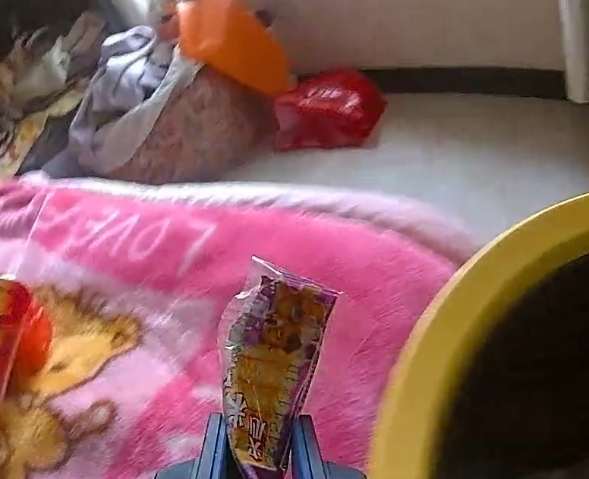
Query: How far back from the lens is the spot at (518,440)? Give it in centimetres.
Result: 21.8 centimetres
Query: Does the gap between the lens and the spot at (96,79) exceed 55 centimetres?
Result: Yes
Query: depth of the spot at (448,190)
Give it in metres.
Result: 1.070 metres
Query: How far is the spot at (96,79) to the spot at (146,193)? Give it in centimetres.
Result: 115.7 centimetres
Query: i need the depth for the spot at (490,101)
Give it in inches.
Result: 51.0 inches
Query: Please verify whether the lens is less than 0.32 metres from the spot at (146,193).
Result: No
